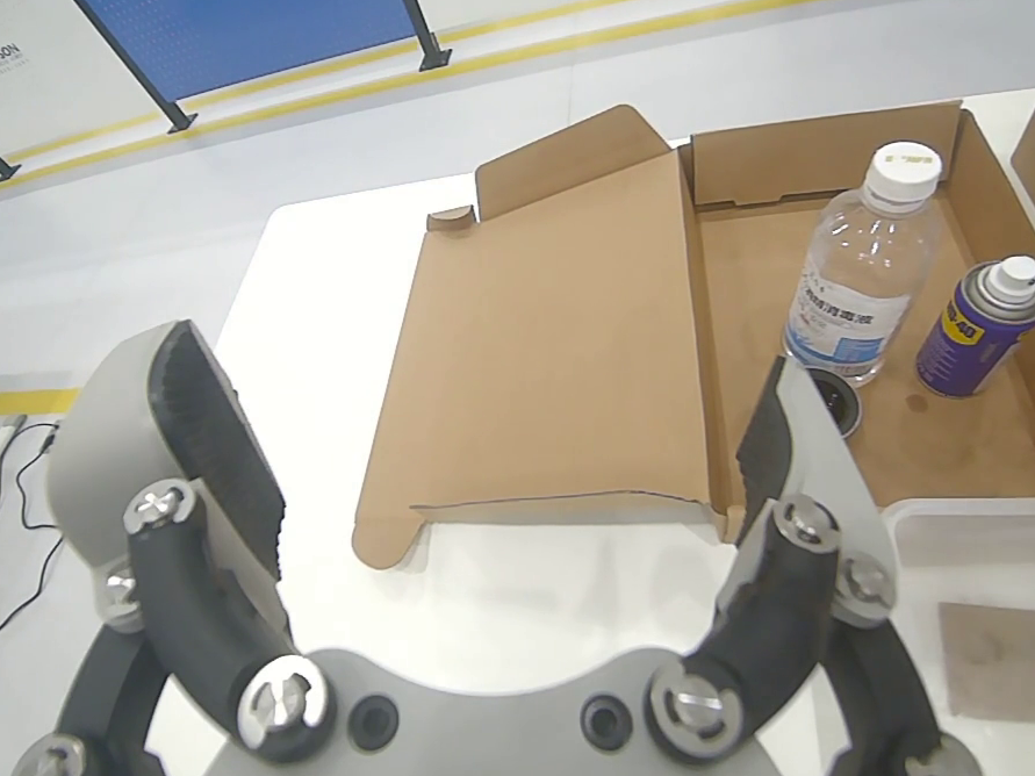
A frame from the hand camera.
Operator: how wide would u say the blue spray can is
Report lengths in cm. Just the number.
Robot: 4.4
